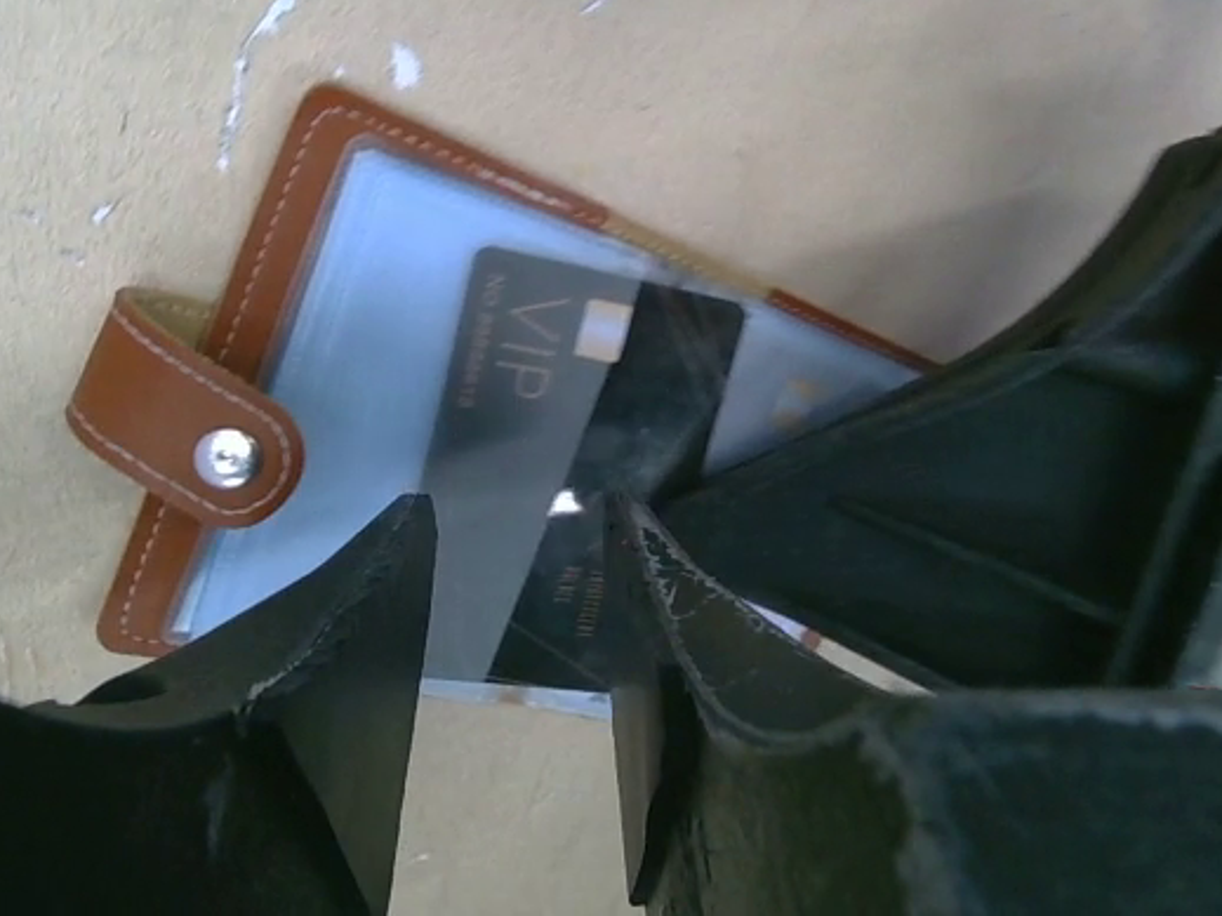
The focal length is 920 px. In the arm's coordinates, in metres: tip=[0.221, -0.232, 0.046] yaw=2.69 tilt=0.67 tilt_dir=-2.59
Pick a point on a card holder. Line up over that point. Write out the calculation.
Card holder: at (182, 368)
Going straight down, the gripper lands at: (472, 462)
Offset right in the picture: about -0.048 m
Offset up in the picture: about 0.026 m
Picture right, in the arm's axes = (cos(yaw), sin(yaw)) = (cos(2.69), sin(2.69)) = (-0.900, 0.436)
Picture up, in the arm's axes = (-sin(yaw), cos(yaw)) = (-0.436, -0.900)
Move = offset right * picture right + offset up * picture up = -0.048 * (-0.900, 0.436) + 0.026 * (-0.436, -0.900) = (0.032, -0.044) m
Goal = tip + move = (0.221, -0.232) + (0.032, -0.044) = (0.253, -0.276) m
Distance to move = sqrt(0.032^2 + (-0.044)^2) = 0.054 m
Lined up to begin with (within 0.02 m)? 0.054 >= 0.02, so no
